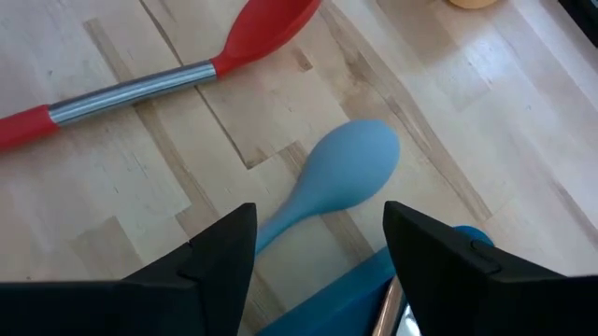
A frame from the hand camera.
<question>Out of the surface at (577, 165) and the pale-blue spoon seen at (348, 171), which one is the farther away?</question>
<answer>It would be the surface at (577, 165).</answer>
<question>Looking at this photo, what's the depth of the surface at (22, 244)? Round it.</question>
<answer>Approximately 18 cm.</answer>
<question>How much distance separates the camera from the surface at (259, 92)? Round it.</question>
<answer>The surface at (259, 92) sits about 23 cm away.</answer>
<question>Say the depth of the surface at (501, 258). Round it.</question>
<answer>Roughly 7 cm from the viewpoint.</answer>
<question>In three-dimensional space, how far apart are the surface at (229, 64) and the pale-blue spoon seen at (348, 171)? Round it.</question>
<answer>About 11 cm apart.</answer>
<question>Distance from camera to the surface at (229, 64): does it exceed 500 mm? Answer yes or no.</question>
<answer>no</answer>
